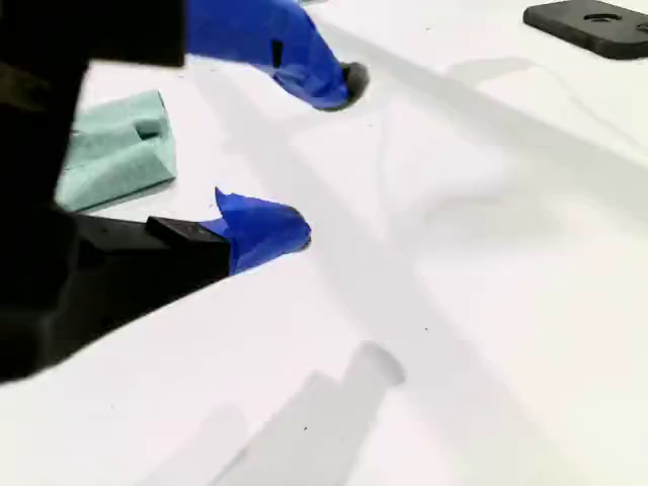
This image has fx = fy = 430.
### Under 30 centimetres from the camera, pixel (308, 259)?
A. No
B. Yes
B

